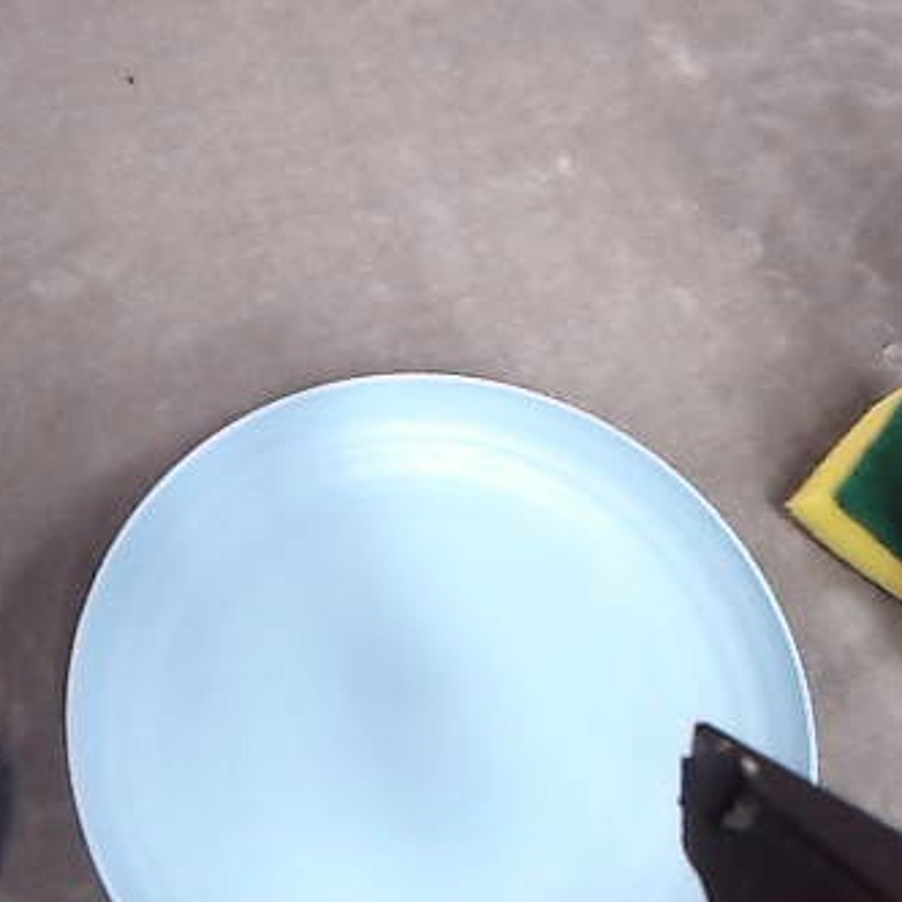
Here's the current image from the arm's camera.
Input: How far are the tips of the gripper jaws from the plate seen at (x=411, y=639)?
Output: 22.7 centimeters
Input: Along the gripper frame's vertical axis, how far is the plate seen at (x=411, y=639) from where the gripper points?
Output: down: 8.7 centimeters
